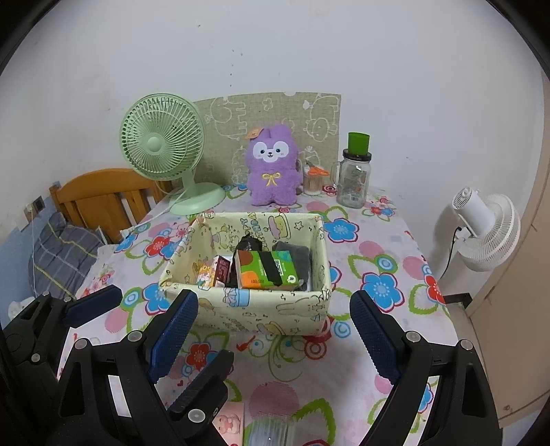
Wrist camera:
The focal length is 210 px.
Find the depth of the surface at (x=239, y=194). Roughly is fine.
Approximately 61 centimetres.
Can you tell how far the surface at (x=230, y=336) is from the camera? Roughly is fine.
Approximately 26 centimetres.
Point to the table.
(x=355, y=377)
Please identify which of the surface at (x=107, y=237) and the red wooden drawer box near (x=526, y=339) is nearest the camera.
Red wooden drawer box not found.
